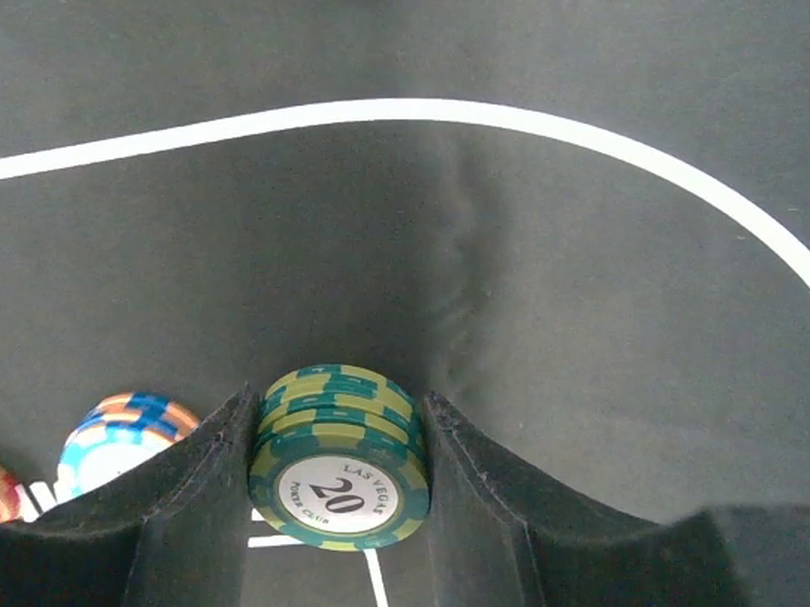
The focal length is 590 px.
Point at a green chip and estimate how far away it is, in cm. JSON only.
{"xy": [337, 485], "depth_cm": 12.1}
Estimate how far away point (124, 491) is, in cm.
8.3
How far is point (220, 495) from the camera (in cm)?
10.0
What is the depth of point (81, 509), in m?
0.074
